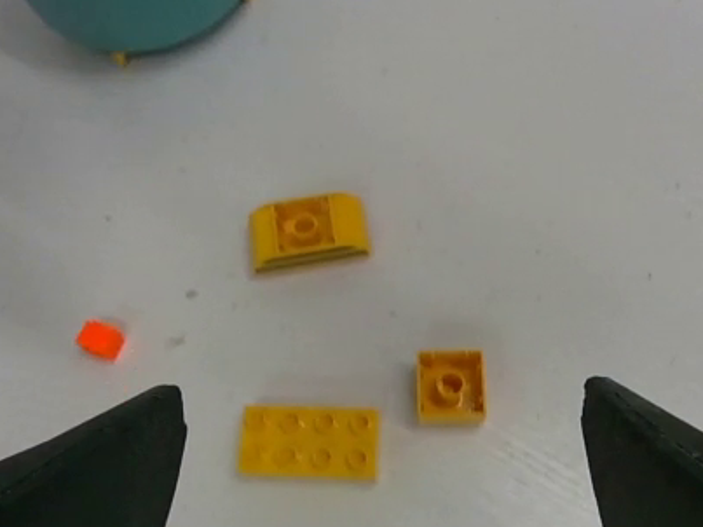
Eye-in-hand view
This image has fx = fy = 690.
### Camera distance of the spot at pixel (386, 384) (cm)? No need to be exact.
34cm

### What distance separates the spot at pixel (450, 294) from the camera (cm)? No need to be exact.
36cm

### I'd like the distance from the camera to the flat plate at (309, 442). (in cm) No need to be exact.
31cm

### Give me the direct distance from the flat plate at (309, 442) to the spot at pixel (691, 203). (in cm) No need to be exact.
24cm

